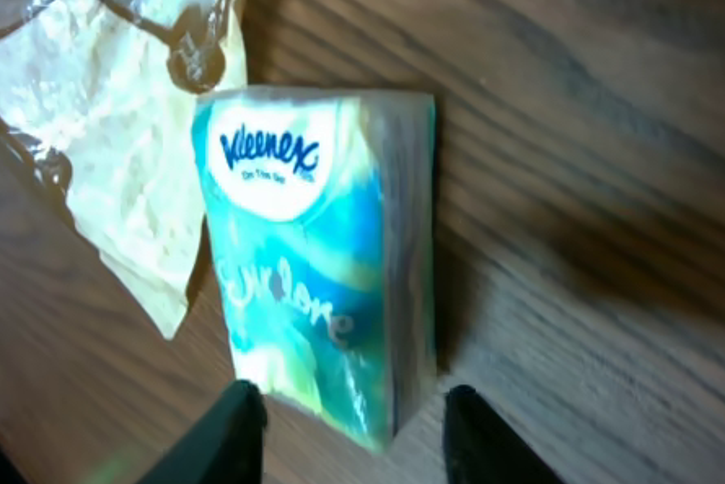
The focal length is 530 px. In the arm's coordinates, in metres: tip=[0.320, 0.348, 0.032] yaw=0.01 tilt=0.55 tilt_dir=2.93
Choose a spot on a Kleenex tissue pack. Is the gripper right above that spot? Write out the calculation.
Kleenex tissue pack: pixel (320, 258)
Where the gripper would land: (405, 367)
Offset right in the image ~ -0.015 m
Offset up in the image ~ 0.023 m
Image right, in the arm's axes = (cos(yaw), sin(yaw)) = (cos(0.01), sin(0.01)) = (1.000, 0.010)
Image up, in the arm's axes = (-sin(yaw), cos(yaw)) = (-0.010, 1.000)
Move = offset right * image right + offset up * image up = -0.015 * (1.000, 0.010) + 0.023 * (-0.010, 1.000) = (-0.015, 0.023) m
Target = tip + move = (0.320, 0.348) + (-0.015, 0.023) = (0.305, 0.371) m
Length of the move = sqrt((-0.015)**2 + 0.023**2) = 0.027 m
Lined up (within 0.02 m)? 0.027 >= 0.02, so no
